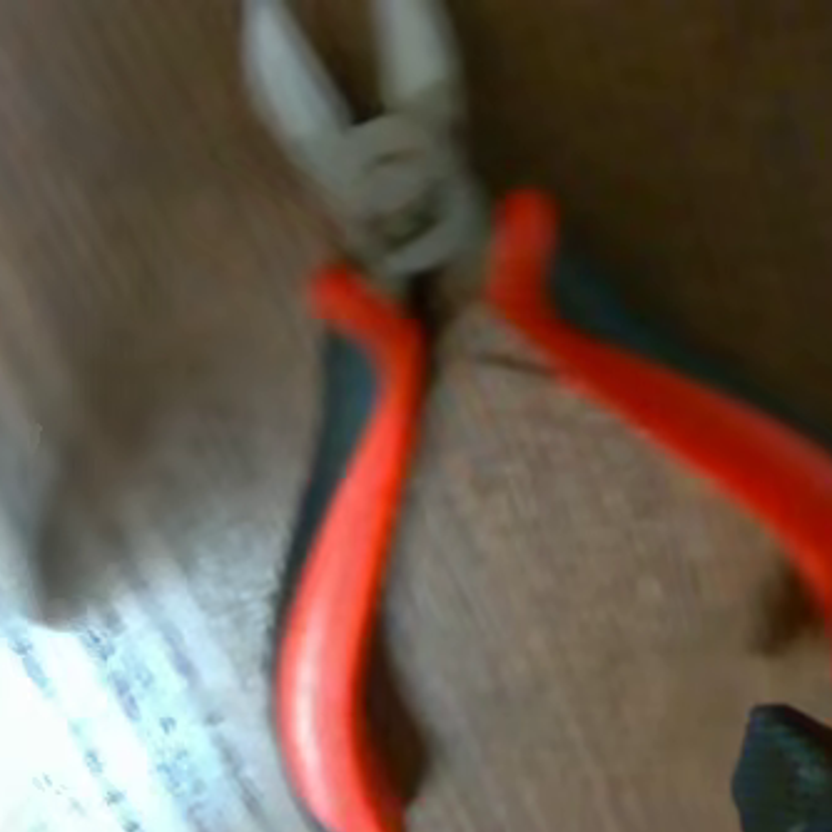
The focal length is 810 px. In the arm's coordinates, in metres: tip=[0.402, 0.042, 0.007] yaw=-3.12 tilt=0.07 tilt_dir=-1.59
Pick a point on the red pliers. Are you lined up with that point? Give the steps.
Red pliers: pixel (352, 501)
Spot straight below the gripper: (337, 700)
Gap right in the image: about 0.002 m
Gap up in the image: about 0.027 m
Image right, in the arm's axes = (cos(yaw), sin(yaw)) = (cos(-3.12), sin(-3.12)) = (-1.000, -0.022)
Image up, in the arm's axes = (-sin(yaw), cos(yaw)) = (0.022, -1.000)
Move = gap right * image right + gap up * image up = 0.002 * (-1.000, -0.022) + 0.027 * (0.022, -1.000) = (-0.001, -0.027) m
New position = tip + move = (0.402, 0.042) + (-0.001, -0.027) = (0.401, 0.015) m
Distance to move = sqrt((-0.001)^2 + (-0.027)^2) = 0.027 m
Lined up (within 0.02 m)? 0.027 >= 0.02, so no
